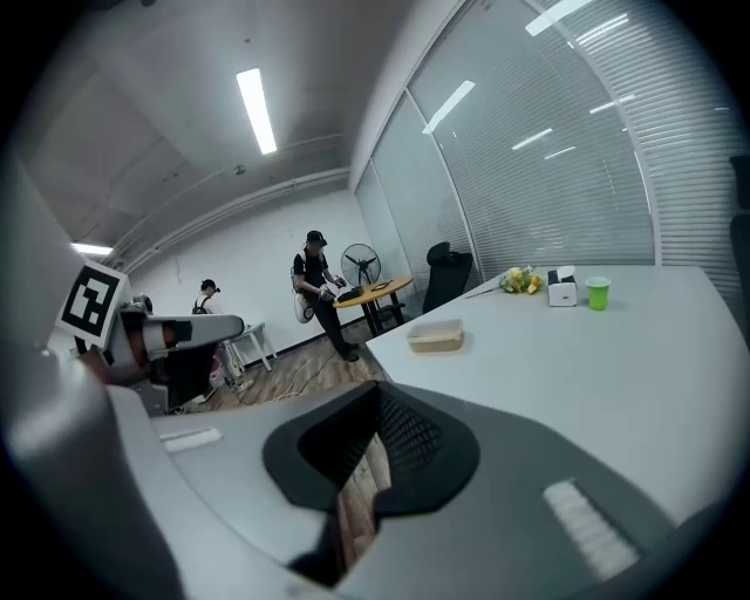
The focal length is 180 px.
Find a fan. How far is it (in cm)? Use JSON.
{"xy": [360, 263], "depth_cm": 289.9}
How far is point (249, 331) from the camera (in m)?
2.471
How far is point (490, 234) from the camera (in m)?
1.013
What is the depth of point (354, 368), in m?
1.874
